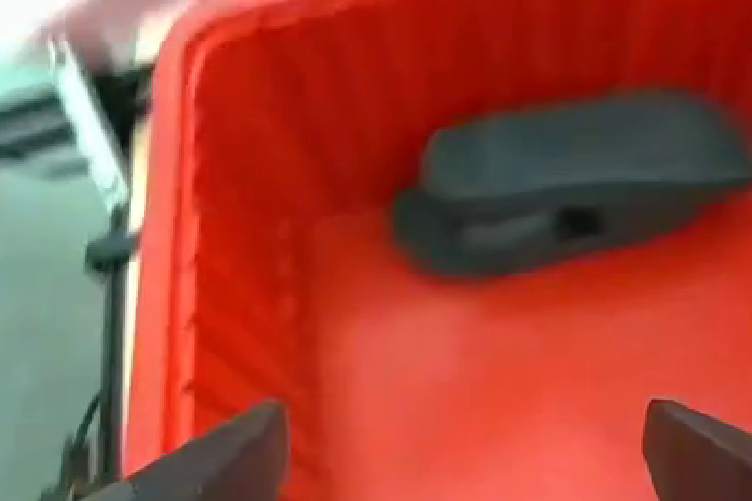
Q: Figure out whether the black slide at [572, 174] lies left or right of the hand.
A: Right
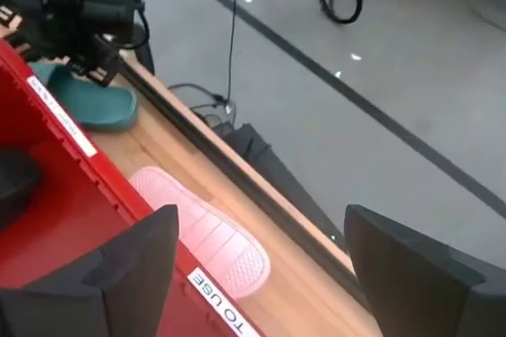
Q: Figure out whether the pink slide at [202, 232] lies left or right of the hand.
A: Left
